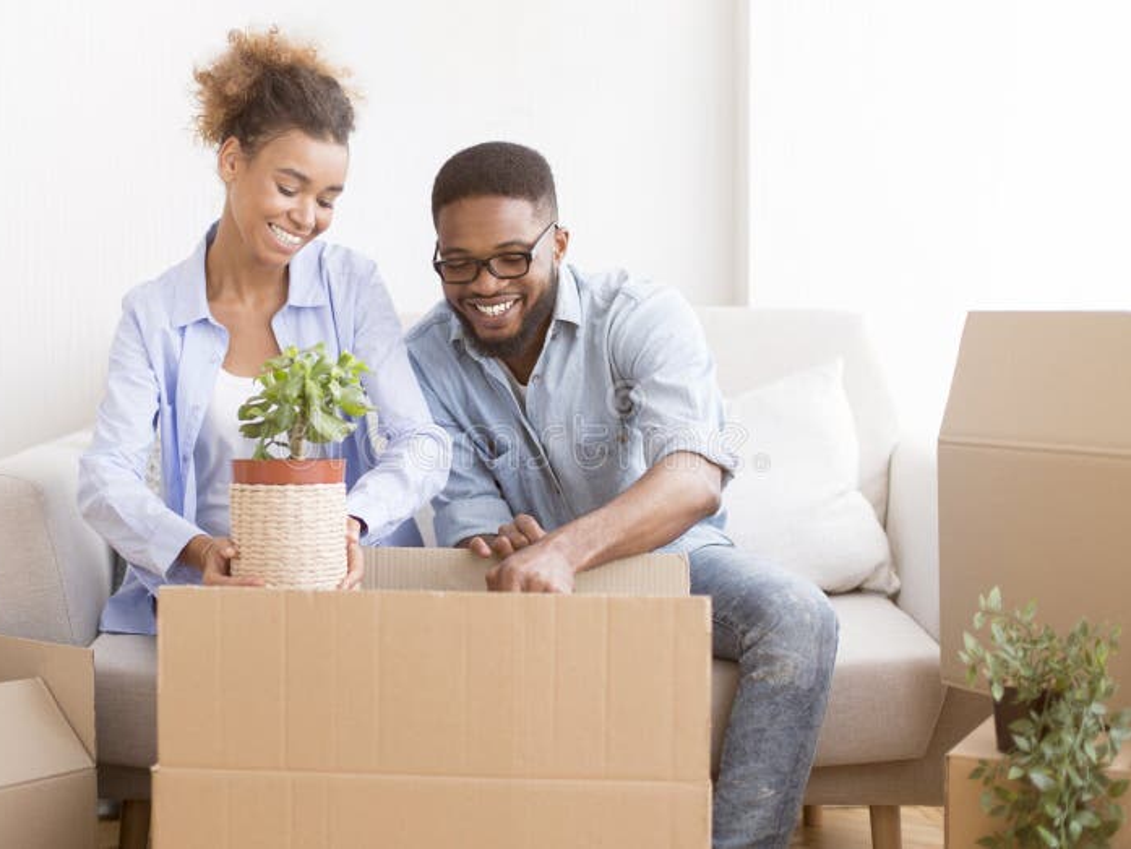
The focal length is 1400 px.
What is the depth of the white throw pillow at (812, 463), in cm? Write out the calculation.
Endpoints: (778, 379), (834, 595)
True size ≈ 35.4 cm
Size in the image = √((834 − 778)² + (595 − 379)²) = 223 px
Distance from the camera = focal length × true size ÷ size in the image = 1400 × 35.4 ÷ 223 = 222.2 cm
